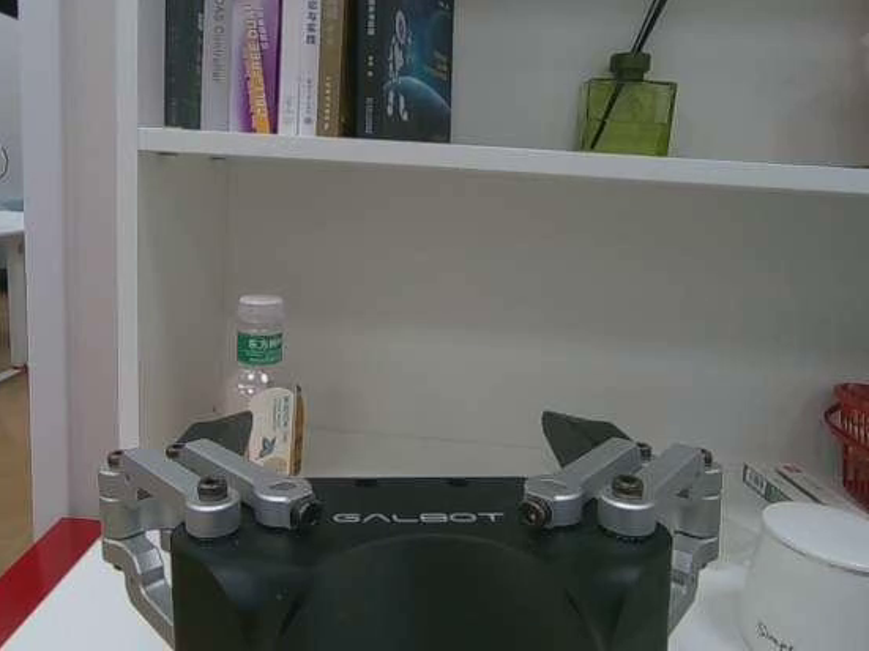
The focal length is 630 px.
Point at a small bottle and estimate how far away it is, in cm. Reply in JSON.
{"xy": [628, 107], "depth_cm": 62.7}
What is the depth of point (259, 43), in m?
0.525
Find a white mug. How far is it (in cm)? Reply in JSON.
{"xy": [808, 580], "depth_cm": 38.7}
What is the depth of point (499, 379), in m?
0.725
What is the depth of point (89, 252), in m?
0.752
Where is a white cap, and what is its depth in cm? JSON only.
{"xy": [257, 308], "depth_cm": 52.4}
